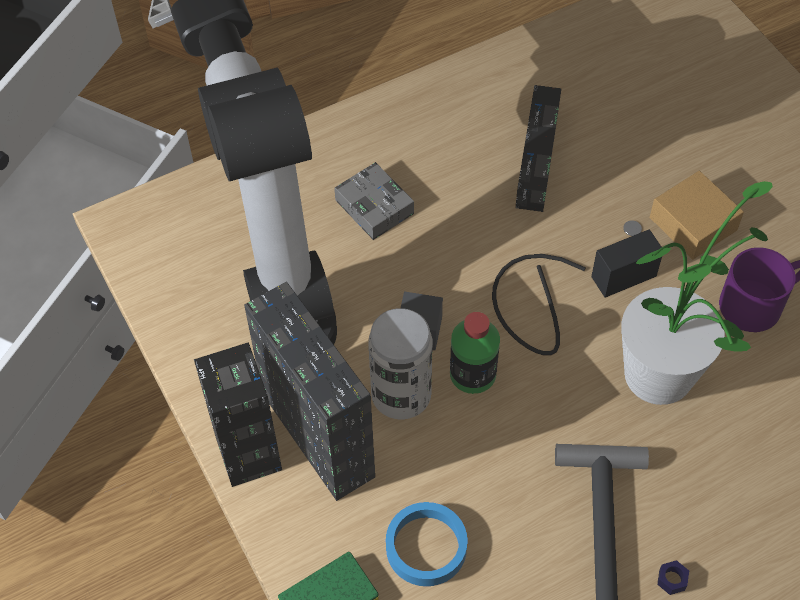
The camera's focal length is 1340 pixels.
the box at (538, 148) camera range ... 1.83 meters
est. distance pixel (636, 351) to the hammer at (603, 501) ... 0.18 meters
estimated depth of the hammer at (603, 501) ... 1.58 meters
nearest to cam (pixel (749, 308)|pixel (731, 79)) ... pixel (749, 308)
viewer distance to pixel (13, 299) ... 2.23 meters
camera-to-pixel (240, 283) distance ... 1.78 meters
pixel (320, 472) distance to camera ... 1.61 meters
